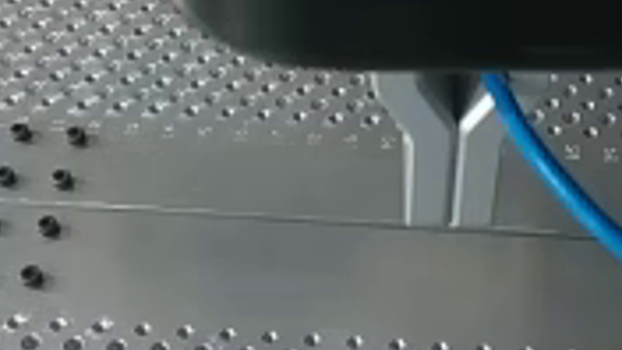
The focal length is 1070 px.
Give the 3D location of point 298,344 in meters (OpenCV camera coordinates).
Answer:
(-0.006, 0.079, 0.501)

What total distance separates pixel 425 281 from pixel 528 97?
137mm

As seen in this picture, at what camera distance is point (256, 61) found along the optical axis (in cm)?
61.6

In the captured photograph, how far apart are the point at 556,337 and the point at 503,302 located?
3.0 cm

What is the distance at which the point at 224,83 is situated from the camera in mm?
608

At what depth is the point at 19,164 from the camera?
57.3 centimetres

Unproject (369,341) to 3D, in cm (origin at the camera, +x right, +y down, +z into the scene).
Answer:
(2.7, 7.8, 50.1)

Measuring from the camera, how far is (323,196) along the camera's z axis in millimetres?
556

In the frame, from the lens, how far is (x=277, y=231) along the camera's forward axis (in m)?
0.542

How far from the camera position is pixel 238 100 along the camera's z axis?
1.965ft

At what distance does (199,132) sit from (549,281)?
20.3 centimetres

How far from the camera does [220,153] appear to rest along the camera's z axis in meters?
0.575

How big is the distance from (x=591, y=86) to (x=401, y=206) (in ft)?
0.457

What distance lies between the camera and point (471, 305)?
0.511 m

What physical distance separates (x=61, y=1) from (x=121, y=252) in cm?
19.2

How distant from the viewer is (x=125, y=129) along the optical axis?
0.588 meters

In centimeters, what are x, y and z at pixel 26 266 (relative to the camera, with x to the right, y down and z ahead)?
(-13.8, 4.5, 53.3)
